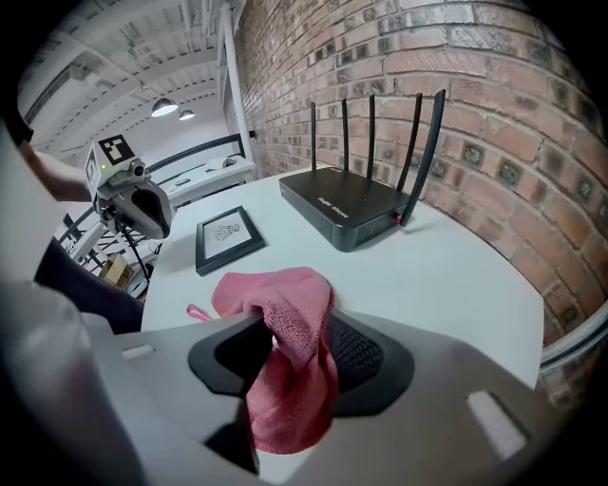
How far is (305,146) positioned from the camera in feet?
2.216

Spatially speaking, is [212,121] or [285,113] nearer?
[285,113]

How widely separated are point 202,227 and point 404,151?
0.510 m

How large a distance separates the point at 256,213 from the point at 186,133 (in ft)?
17.389

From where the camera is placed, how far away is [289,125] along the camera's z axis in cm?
72.4

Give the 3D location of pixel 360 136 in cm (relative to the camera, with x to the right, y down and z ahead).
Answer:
(18.5, -32.3, 37.9)

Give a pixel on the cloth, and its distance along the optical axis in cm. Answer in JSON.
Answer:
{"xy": [284, 312], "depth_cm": 9.8}

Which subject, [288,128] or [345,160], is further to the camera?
[288,128]

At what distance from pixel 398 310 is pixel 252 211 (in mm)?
325

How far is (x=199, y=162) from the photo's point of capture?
3.431 metres

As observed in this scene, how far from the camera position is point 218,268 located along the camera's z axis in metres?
0.199

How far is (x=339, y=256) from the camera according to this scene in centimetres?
19.8

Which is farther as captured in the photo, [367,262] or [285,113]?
[285,113]

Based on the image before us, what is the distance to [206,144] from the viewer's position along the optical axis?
4.060 ft

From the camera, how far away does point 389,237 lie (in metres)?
0.216

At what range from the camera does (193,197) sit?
2.215ft

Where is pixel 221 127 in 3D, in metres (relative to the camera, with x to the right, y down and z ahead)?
(-2.469, -3.422, 3.431)

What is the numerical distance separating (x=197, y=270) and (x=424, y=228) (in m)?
0.395
